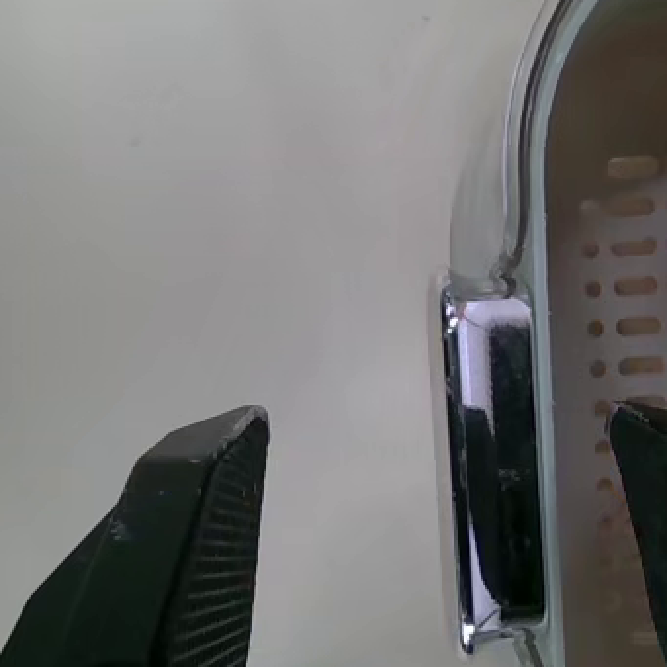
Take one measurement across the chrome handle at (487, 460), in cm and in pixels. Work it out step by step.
Real span ≈ 4.5 cm
Opposite edges: (479, 286), (497, 636)
Span in pixels = √((497 − 479)² + (636 − 286)²) = 350 px
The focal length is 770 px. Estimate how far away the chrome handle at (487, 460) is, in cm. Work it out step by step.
Distance = focal length × real span ÷ span in pixels = 770 × 4.5 ÷ 350 = 9.9 cm
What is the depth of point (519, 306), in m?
0.095
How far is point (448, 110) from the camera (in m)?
0.164
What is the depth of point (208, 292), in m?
0.165
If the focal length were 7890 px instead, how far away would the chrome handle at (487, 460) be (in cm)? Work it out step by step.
Distance = focal length × real span ÷ span in pixels = 7890 × 4.5 ÷ 350 = 101.4 cm
